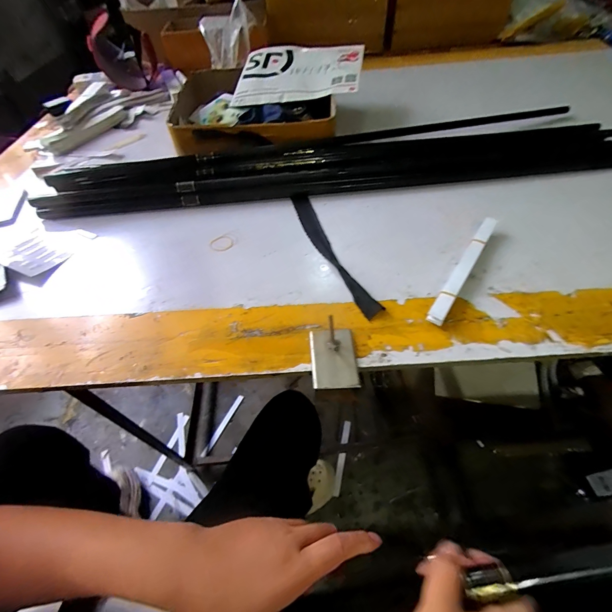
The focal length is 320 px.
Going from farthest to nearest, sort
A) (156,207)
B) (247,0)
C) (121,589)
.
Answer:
1. (247,0)
2. (156,207)
3. (121,589)

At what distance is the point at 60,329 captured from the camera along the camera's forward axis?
450 mm

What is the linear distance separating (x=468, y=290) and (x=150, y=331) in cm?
46.4

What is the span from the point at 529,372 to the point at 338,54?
3.274 ft

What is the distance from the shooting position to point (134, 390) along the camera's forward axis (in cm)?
113.8

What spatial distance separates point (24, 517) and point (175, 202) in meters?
0.52

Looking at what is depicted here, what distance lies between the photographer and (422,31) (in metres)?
1.09

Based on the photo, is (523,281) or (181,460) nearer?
(523,281)

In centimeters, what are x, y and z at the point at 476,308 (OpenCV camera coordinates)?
(24.2, 0.4, 44.8)

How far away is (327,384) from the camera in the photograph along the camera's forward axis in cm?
37.7

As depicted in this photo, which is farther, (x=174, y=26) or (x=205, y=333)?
(x=174, y=26)

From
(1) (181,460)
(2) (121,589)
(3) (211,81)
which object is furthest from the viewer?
(1) (181,460)

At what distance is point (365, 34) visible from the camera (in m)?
1.18

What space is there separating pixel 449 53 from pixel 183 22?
853 mm

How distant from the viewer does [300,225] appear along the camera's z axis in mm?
569

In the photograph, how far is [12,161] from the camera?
759mm

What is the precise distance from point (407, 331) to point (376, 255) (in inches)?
6.37

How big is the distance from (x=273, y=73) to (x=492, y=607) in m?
1.03

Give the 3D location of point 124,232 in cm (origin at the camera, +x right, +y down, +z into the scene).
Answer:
(-34.2, -13.9, 59.4)

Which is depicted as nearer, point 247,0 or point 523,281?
point 523,281

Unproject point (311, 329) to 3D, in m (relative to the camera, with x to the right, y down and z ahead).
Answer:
(0.007, 0.033, 0.437)

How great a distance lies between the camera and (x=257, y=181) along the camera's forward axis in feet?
2.08

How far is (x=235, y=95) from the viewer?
0.80 meters
